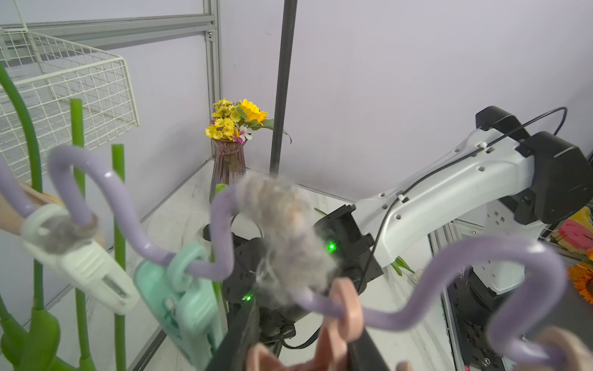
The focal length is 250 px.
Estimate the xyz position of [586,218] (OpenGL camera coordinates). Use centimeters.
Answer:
(93.3, -9.7, -79.5)

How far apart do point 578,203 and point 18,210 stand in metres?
0.415

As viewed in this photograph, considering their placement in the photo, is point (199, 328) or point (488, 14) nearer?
point (199, 328)

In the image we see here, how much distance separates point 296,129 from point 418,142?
13.86 inches

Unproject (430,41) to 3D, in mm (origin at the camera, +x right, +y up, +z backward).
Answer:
(310, 311, -557)

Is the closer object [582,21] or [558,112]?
[582,21]

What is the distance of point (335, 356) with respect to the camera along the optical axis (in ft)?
0.243

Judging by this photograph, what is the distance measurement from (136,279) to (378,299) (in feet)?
1.801

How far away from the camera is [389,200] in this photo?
29.4cm

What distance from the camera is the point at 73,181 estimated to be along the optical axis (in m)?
0.079

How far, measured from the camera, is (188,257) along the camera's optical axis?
0.285 feet

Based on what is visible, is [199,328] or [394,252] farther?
[394,252]

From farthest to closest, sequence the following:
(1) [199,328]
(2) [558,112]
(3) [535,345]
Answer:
1. (2) [558,112]
2. (1) [199,328]
3. (3) [535,345]

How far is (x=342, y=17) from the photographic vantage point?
0.581 metres

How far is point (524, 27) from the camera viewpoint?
19.67 inches

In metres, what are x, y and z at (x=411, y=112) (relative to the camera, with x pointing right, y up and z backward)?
(0.306, 0.181, -0.649)

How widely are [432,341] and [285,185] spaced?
568 millimetres

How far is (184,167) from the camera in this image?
0.754 m

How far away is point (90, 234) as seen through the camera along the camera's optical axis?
0.101 meters

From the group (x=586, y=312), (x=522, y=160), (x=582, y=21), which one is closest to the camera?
(x=522, y=160)

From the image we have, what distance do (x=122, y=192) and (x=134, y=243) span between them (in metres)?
0.018

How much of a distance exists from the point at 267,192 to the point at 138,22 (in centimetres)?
55.0

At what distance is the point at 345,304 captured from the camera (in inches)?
3.03
